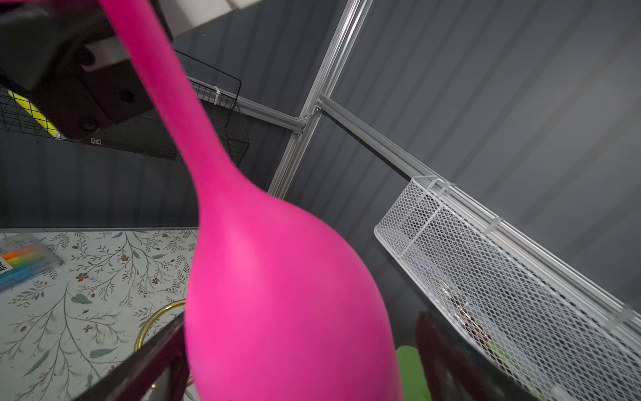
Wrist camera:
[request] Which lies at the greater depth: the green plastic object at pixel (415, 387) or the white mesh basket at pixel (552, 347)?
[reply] white mesh basket
